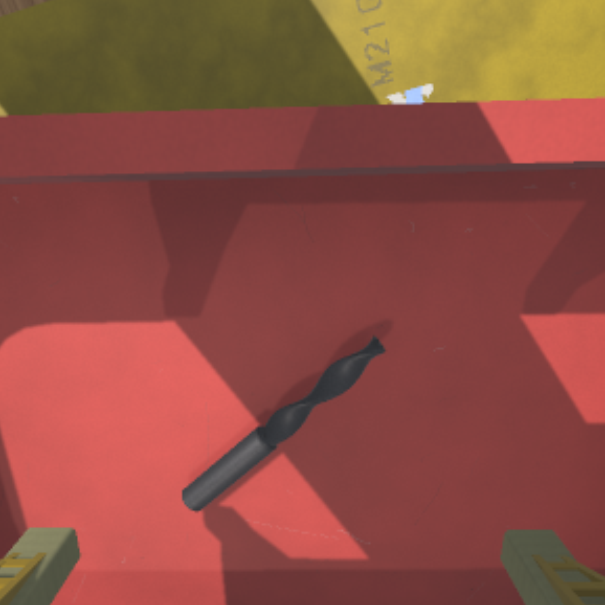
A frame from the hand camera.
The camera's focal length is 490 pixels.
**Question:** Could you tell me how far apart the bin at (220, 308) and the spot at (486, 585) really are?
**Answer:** 146 millimetres

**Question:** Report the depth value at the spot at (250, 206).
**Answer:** 146 millimetres

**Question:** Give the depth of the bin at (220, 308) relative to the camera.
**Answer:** 152 millimetres

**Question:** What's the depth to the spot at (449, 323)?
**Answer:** 153 millimetres

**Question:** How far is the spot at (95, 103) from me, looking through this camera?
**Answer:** 143 millimetres

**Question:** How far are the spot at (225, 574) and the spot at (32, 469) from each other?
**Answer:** 81 millimetres

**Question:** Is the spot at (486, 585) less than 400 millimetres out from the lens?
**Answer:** yes

